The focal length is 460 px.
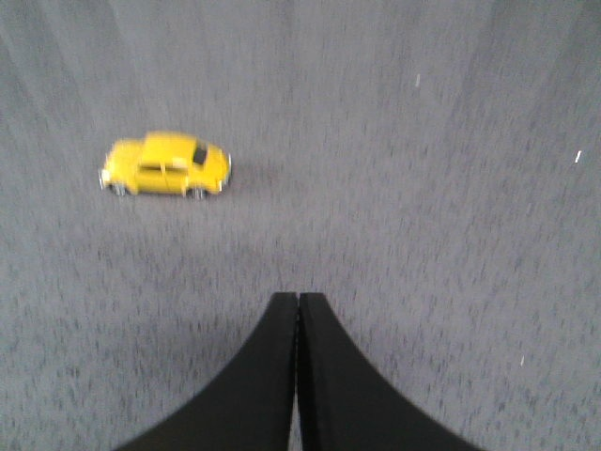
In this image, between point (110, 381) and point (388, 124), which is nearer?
point (110, 381)

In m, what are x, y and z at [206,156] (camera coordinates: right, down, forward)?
(-0.077, -0.049, 0.390)

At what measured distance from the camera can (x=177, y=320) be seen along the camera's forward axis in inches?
13.08

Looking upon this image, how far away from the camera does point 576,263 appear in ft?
1.172

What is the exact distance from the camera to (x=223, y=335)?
32.5cm

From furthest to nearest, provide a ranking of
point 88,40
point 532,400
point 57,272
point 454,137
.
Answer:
point 88,40
point 454,137
point 57,272
point 532,400

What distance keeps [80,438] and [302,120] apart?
317mm

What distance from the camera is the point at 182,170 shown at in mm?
379

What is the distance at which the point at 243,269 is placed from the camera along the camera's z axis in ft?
1.170

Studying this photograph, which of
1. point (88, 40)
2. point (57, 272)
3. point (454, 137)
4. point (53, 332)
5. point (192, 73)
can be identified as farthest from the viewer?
point (88, 40)

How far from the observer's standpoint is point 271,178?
411mm

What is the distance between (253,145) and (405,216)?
15.6cm

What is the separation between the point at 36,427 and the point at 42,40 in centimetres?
44.6

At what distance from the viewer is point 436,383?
0.999 ft

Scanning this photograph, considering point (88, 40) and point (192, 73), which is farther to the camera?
point (88, 40)

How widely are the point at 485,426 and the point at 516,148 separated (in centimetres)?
25.2

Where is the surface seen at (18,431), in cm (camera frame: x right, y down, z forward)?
(-17.4, 13.5, 29.0)

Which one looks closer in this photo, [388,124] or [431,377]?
[431,377]

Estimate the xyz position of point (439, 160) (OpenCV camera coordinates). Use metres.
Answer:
(0.129, -0.049, 0.421)

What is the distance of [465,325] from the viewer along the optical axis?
0.328 metres

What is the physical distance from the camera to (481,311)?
1.098 ft

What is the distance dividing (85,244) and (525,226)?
35.4 cm

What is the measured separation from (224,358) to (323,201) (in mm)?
153
